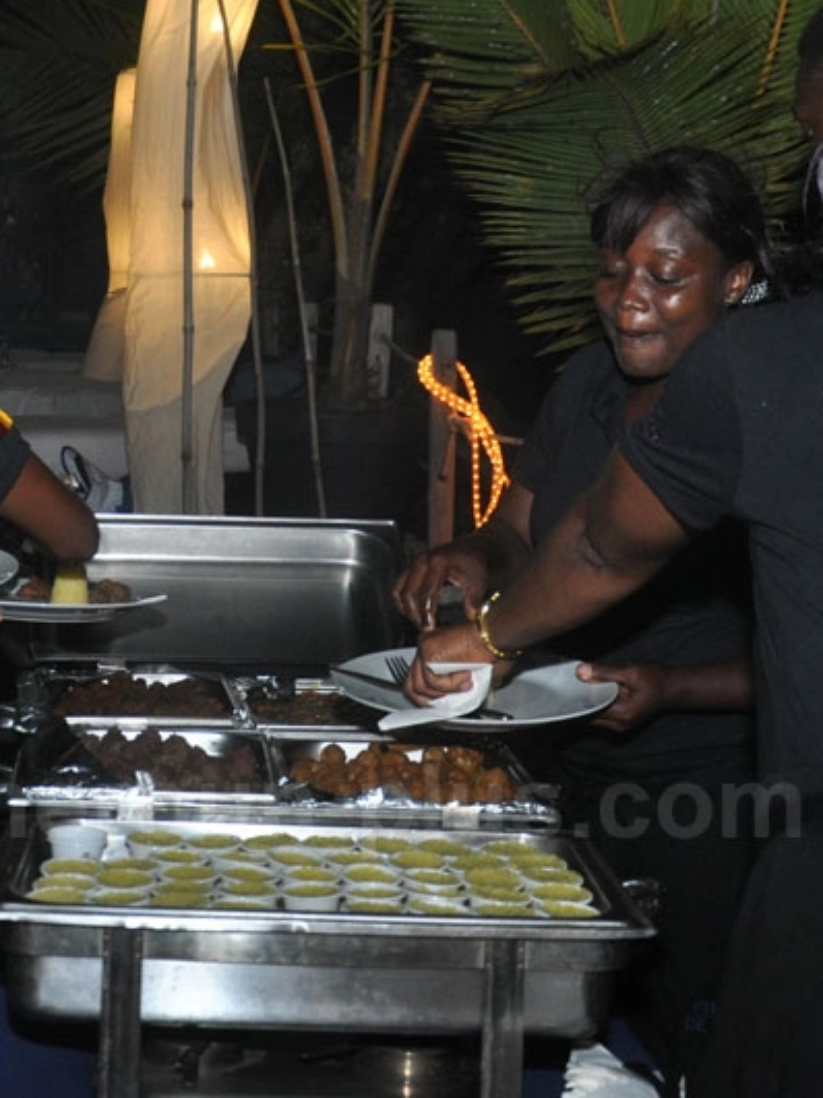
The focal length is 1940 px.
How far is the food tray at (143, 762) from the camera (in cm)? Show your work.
Endpoints: (16, 760), (273, 765)
Actual size: about 35.8 cm
Size in the image = sqrt((273 - 16)^2 + (765 - 760)^2) = 257 px
Depth = focal length * actual size / size in the image = 1940 * 35.8 / 257 = 270.2 cm
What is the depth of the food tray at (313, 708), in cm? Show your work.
Endpoints: (240, 703), (378, 709)
Actual size: about 22.2 cm
Size in the image = sqrt((378 - 240)^2 + (709 - 703)^2) = 138 px
Depth = focal length * actual size / size in the image = 1940 * 22.2 / 138 = 312.1 cm
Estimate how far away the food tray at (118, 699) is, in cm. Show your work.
Endpoints: (24, 693), (234, 699)
Actual size: about 34.2 cm
Size in the image = sqrt((234 - 24)^2 + (699 - 693)^2) = 210 px
Depth = focal length * actual size / size in the image = 1940 * 34.2 / 210 = 315.9 cm
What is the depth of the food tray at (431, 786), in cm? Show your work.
Endpoints: (277, 768), (552, 788)
Actual size: about 37.1 cm
Size in the image = sqrt((552 - 277)^2 + (788 - 768)^2) = 276 px
Depth = focal length * actual size / size in the image = 1940 * 37.1 / 276 = 260.8 cm
